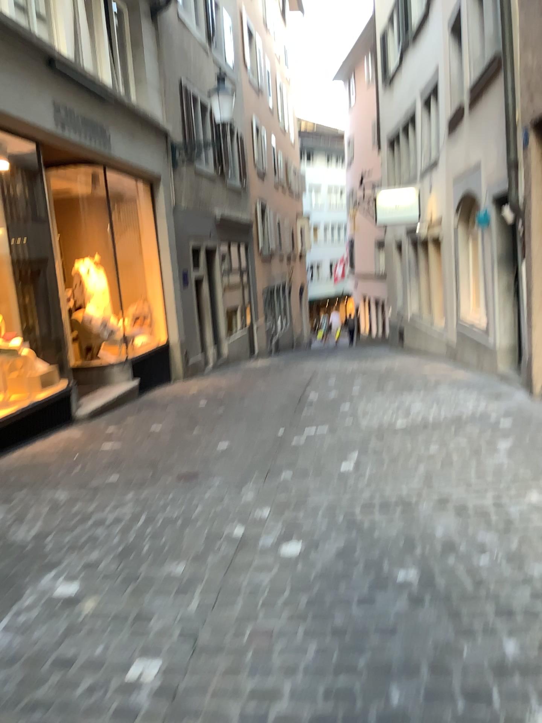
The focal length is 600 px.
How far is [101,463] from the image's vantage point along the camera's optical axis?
15.8 feet

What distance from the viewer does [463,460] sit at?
448 cm

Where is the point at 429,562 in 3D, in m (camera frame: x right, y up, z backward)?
(0.77, -1.00, -2.89)

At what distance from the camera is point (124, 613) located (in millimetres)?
2594

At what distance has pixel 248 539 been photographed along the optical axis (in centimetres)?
334

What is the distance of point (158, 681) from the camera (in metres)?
2.13

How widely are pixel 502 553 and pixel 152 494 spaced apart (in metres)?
2.26

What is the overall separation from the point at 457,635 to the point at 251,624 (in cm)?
81

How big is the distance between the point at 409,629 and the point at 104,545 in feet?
5.77

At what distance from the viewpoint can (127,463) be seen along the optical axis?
4.78 m

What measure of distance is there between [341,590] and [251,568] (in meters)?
0.51

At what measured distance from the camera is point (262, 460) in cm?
481

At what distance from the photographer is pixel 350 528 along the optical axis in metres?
3.39

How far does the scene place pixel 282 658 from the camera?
222 cm

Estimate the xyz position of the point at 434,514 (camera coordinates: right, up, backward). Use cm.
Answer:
(96, -93, -349)

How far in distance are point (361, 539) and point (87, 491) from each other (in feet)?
6.58

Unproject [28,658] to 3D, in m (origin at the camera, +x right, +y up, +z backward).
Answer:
(-0.91, -1.15, -2.28)
